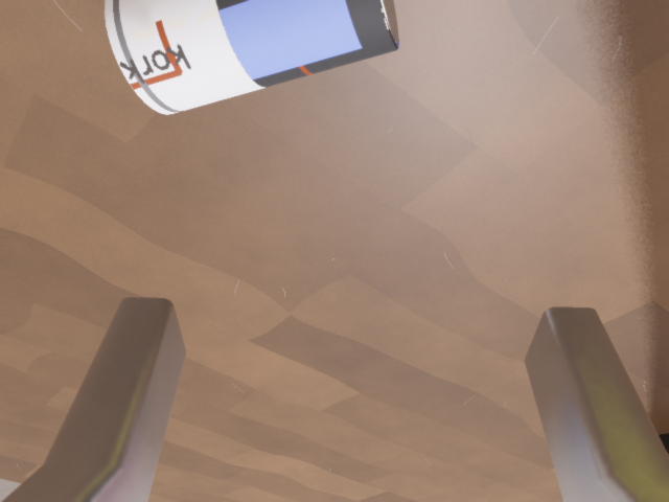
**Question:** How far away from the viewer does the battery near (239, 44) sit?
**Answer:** Approximately 12.3 centimetres.

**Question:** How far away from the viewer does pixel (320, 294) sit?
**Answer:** Approximately 24.8 centimetres.

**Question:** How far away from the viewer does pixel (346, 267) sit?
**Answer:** Approximately 23.3 centimetres.

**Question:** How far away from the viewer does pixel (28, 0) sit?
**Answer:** Approximately 15.2 centimetres.

